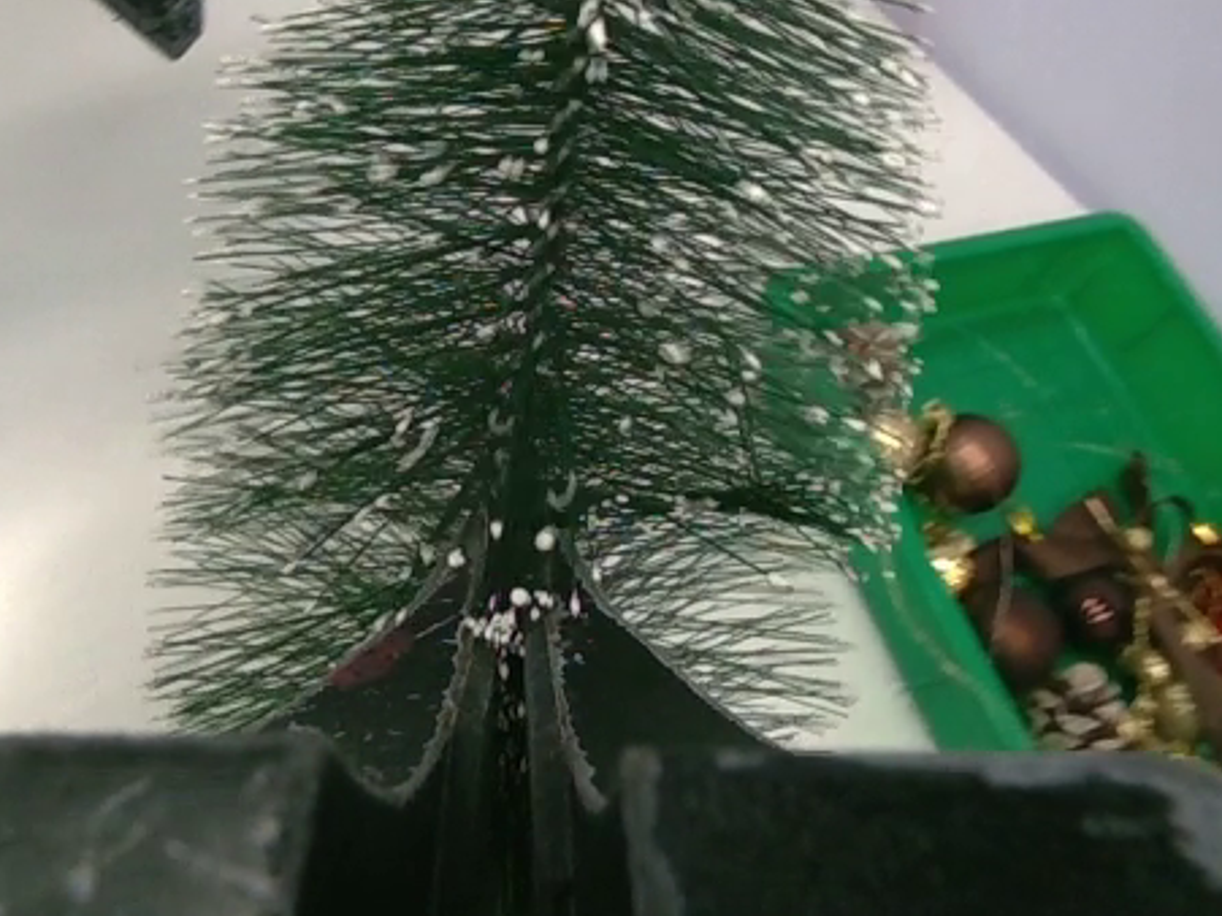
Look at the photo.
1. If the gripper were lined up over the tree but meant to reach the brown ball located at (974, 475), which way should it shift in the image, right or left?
Right.
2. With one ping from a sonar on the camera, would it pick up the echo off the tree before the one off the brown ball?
Yes.
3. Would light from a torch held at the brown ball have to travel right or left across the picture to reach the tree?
Left.
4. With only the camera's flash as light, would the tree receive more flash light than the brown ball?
Yes.
